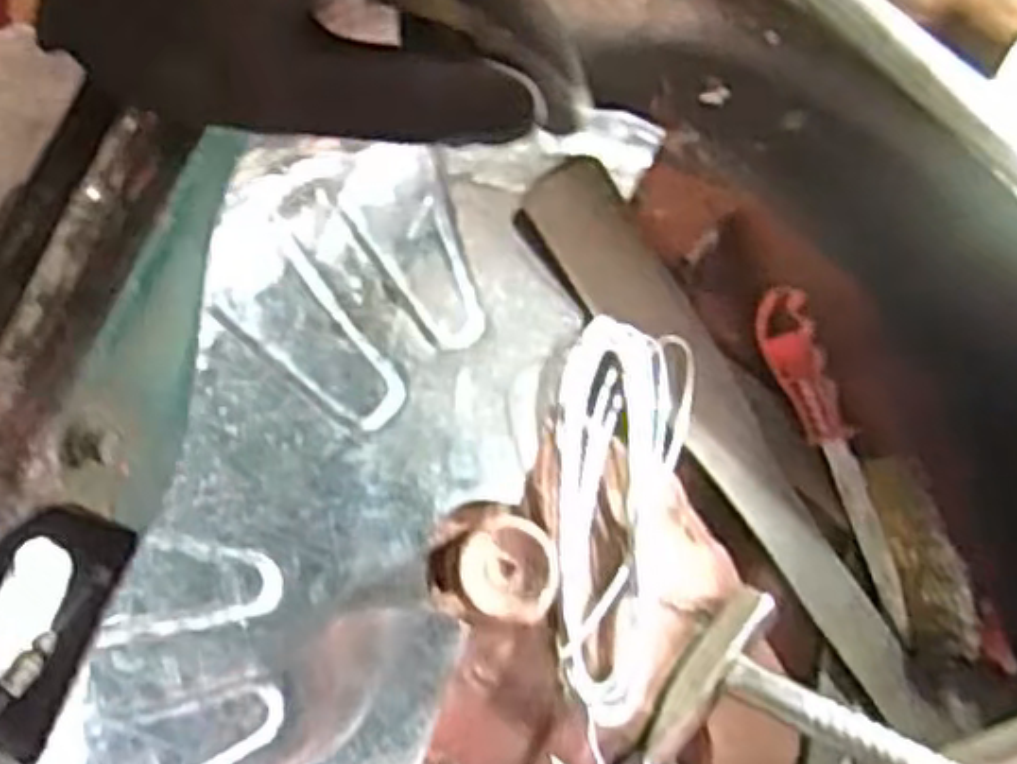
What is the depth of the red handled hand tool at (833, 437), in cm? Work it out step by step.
Opposite edges: (778, 286), (901, 639)
True span parallel to the image plane ≈ 22.3 cm
Span in pixels = √((901 - 778)² + (639 - 286)²) = 374 px
Focal length ≈ 1160 px
Distance = focal length × true span / span in pixels = 1160 × 22.3 / 374 = 69.2 cm
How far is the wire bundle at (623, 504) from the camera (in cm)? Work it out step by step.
Opposite edges: (659, 336), (592, 731)
True span parallel to the image plane ≈ 23.0 cm
Span in pixels = √((659 - 592)² + (731 - 336)²) = 401 px
Distance = focal length × true span / span in pixels = 1160 × 23.0 / 401 = 66.5 cm
